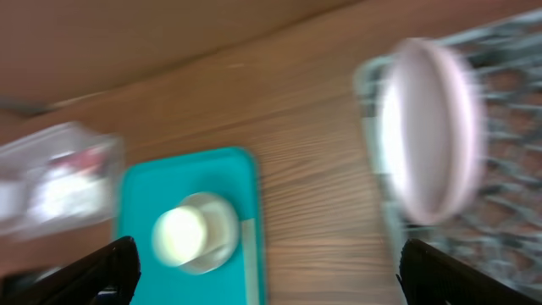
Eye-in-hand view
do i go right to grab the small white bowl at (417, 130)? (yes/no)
Yes
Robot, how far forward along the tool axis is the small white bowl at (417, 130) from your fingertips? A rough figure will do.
Close to 18 cm.
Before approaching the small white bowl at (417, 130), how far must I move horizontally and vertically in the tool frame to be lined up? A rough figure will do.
It's 15 cm to the right and 2 cm down.
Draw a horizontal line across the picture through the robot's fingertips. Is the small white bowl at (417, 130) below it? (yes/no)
No.
